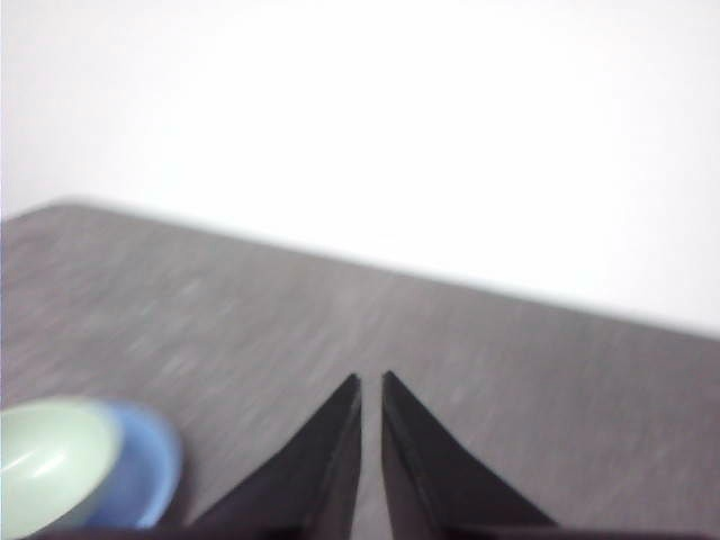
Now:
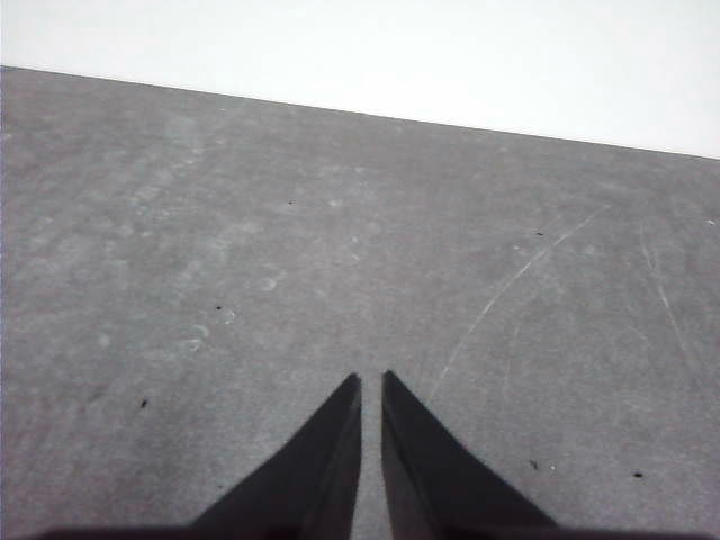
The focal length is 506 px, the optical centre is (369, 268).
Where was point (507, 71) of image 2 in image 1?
[626, 269]
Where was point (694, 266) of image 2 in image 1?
out of view
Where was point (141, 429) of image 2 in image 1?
out of view
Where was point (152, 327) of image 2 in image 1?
hidden
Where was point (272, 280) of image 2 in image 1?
hidden
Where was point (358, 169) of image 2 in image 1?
[482, 355]
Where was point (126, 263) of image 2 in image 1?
hidden
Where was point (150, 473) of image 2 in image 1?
out of view
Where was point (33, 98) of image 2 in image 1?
[243, 267]
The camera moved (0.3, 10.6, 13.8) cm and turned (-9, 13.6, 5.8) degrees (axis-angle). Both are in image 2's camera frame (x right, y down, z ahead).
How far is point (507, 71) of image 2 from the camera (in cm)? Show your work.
Match in image 1: (626, 269)
Lens distortion: small
With the camera's turn undone = (626, 269) rotated by (9, -13.6, -5.8) degrees = (487, 173)
Parallax in y = 173 - 71 = 102 px
Pixels from centre = 173 - 268 = -95 px
Depth = (focal length * move down - pixels from centre * move ahead) / parallax = (506 * 10.6 - (-95) * 13.8) / 102 = (5363.6 - (-1311)) / 102 = 6674.6 / 102 = 65.4 cm
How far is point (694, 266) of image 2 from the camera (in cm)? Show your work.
Match in image 1: out of view, so can't triangulate
Depth by eye: about 45.2 cm
